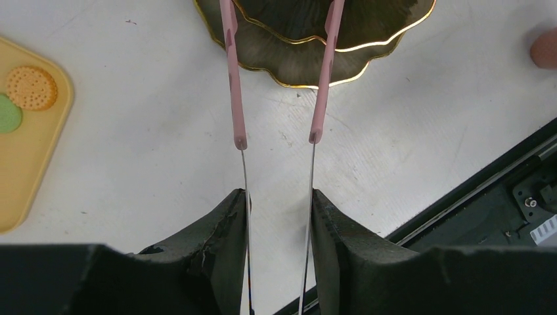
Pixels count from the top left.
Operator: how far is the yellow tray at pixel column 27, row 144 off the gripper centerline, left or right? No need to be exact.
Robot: left: 30 centimetres
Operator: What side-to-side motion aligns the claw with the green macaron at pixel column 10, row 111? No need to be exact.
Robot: left: 30 centimetres
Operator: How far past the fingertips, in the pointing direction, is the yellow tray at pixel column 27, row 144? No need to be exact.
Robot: 14 centimetres
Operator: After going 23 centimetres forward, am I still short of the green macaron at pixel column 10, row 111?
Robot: nope
